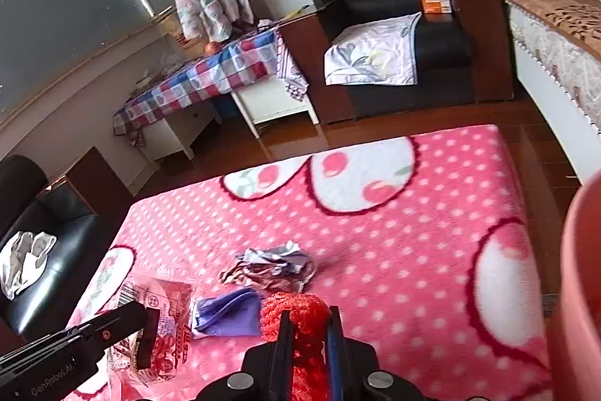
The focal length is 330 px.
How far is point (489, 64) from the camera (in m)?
1.013
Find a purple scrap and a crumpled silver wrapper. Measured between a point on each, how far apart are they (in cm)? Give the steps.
Purple scrap: pixel (228, 315), depth ≈ 24.2 cm
Crumpled silver wrapper: pixel (274, 265), depth ≈ 25.8 cm
Gap across the image ≈ 5.2 cm
Depth gap = 25.8 - 24.2 = 1.6 cm
Straight-line distance = √(gap across the image² + depth gap²) = √(5.2² + 1.6²) = 5.4 cm
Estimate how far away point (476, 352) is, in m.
0.163
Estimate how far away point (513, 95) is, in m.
1.091
